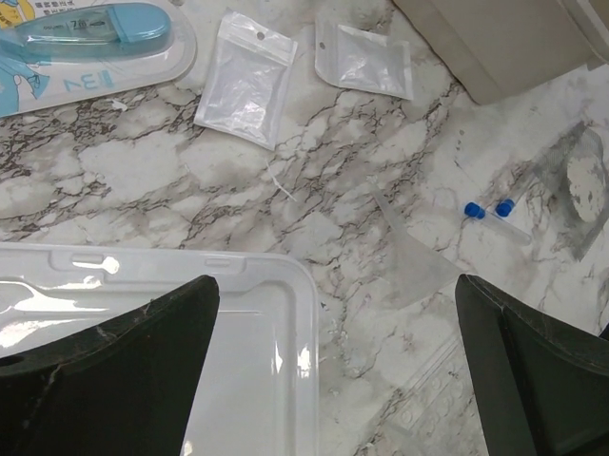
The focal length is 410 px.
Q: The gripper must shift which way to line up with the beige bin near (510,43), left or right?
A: Right.
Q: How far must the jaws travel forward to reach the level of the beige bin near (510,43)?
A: Around 10.3 inches forward.
